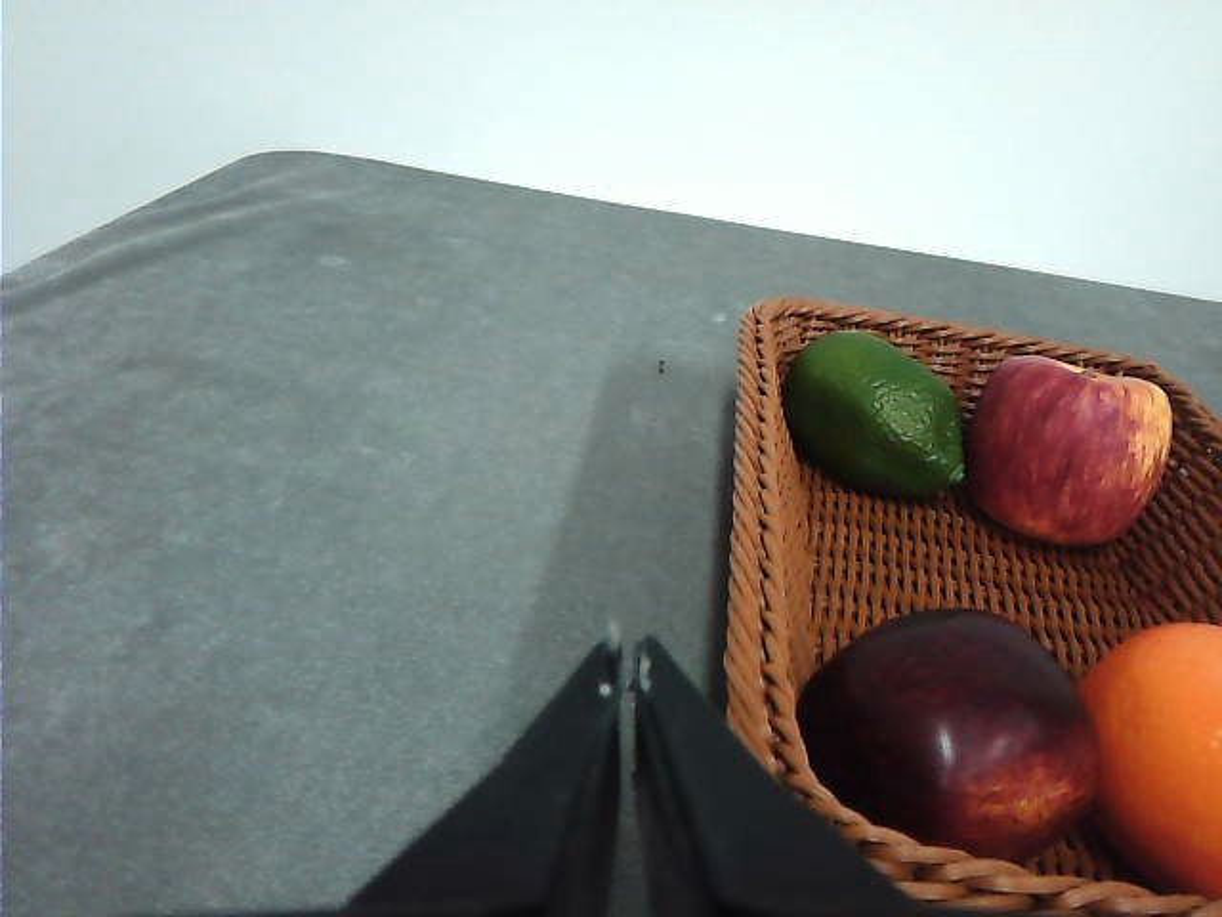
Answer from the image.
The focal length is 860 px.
how long the green lime-like fruit at 875,413 is?
8.3 centimeters
i need the depth for the red-yellow apple at 1066,447
31.9 centimeters
The green lime-like fruit at 875,413 — depth?
34.2 centimeters
How wide should I open the fingers to get around the green lime-like fruit at 875,413?
5.8 centimeters
Distance of the dark red apple at 948,726 from the lens?
19.4 centimeters
how far is the dark red apple at 948,726 from the orange fruit at 1165,753 in real life
5.6 centimeters
